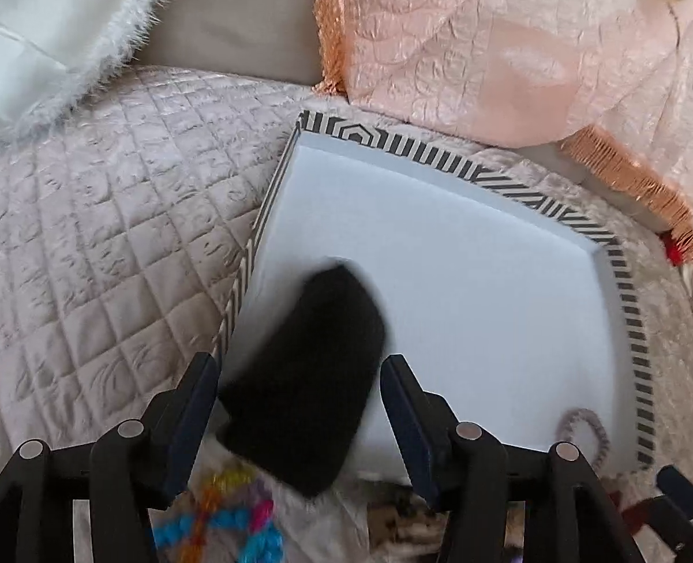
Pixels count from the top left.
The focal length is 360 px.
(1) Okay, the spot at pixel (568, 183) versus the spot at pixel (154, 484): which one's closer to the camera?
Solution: the spot at pixel (154, 484)
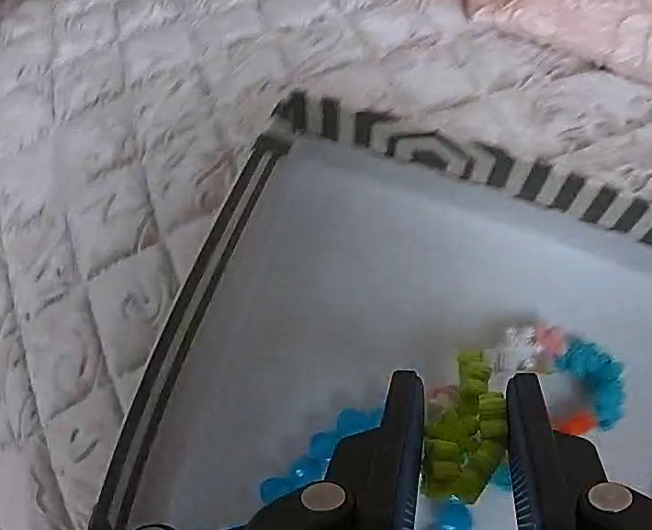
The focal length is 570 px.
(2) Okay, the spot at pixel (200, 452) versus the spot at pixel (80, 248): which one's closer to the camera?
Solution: the spot at pixel (200, 452)
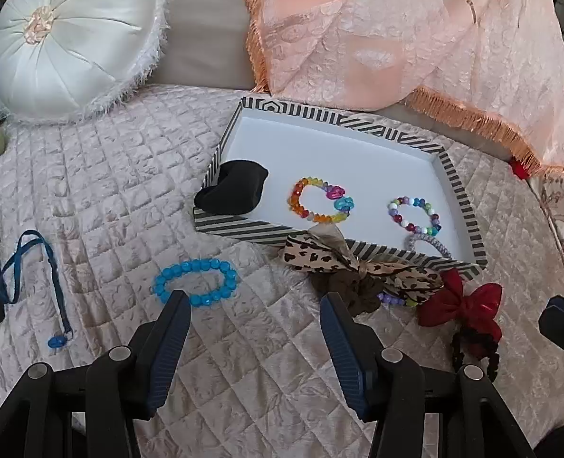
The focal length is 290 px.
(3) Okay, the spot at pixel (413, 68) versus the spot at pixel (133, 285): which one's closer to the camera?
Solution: the spot at pixel (133, 285)
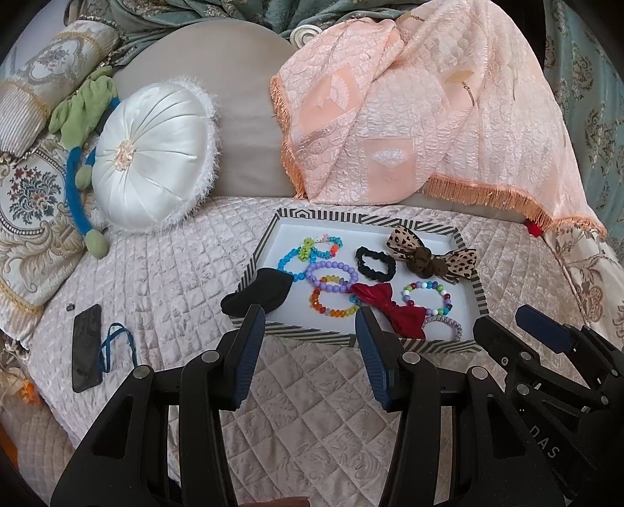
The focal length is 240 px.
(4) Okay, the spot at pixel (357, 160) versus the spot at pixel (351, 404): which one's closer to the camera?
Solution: the spot at pixel (351, 404)
